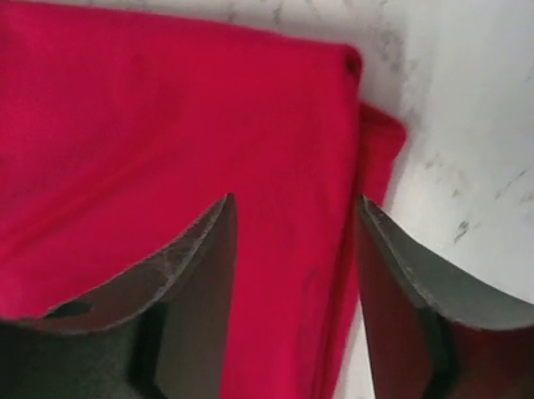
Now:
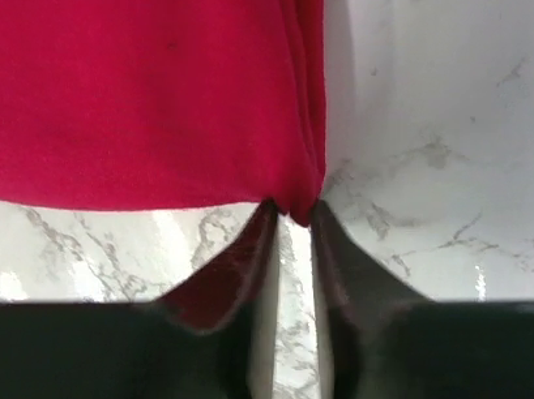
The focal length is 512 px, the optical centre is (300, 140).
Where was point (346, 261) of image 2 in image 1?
on the gripper
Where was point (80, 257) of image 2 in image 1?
out of view
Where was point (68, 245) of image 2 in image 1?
out of view
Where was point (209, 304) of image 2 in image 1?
on the gripper
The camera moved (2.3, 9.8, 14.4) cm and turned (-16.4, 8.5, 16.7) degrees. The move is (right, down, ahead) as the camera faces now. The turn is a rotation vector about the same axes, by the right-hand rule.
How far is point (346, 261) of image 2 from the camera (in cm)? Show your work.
In image 1: it moves with the camera, so can't triangulate
Estimated depth: about 10.0 cm
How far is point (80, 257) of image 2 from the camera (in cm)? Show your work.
In image 1: out of view, so can't triangulate
Estimated depth: about 19.8 cm
